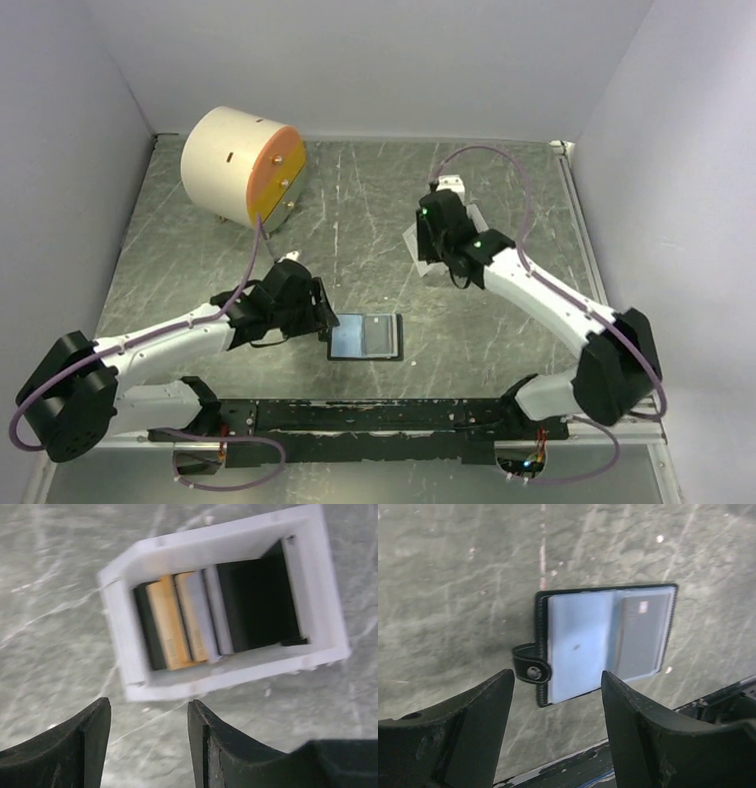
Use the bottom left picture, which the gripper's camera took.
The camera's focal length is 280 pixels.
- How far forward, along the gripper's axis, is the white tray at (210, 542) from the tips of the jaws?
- That'd be 13.0 centimetres.
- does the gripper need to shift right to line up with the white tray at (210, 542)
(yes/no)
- yes
